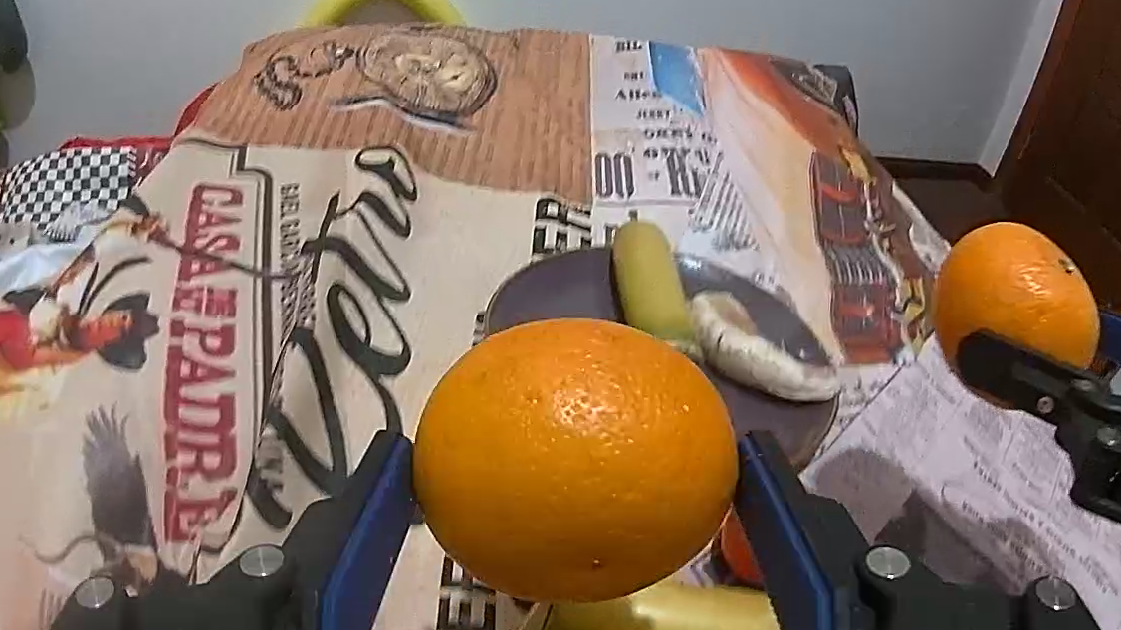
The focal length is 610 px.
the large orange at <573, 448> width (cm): 5.8
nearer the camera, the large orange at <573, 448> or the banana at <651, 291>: large orange
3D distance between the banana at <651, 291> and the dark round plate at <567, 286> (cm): 5.3
